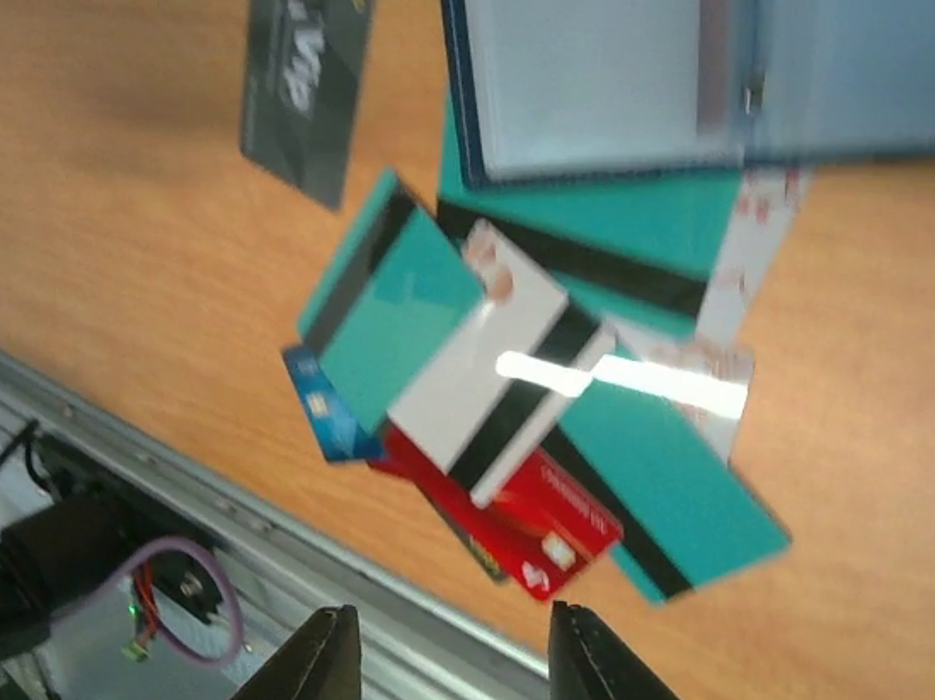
Please give the horizontal and the vertical move that line up the jaws with the dark grey chip card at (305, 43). (in millimetres) Just the number. Count left and up as positive.
(48, 83)
Looking at this photo, what's the depth of the dark grey chip card in millimetres? Just the number.
213
